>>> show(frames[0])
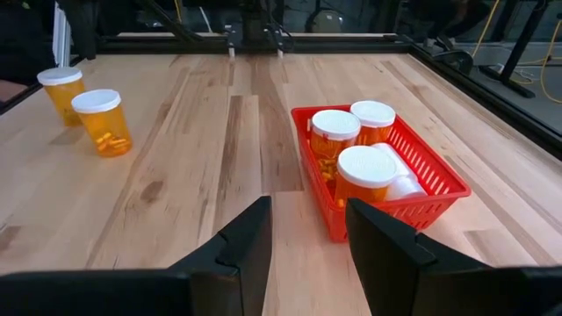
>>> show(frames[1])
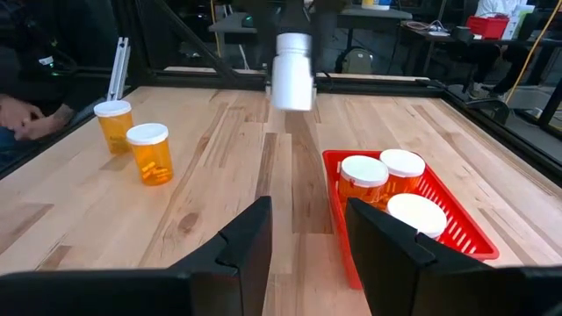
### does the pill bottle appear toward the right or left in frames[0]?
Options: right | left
left

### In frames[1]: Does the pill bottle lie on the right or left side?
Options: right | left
left

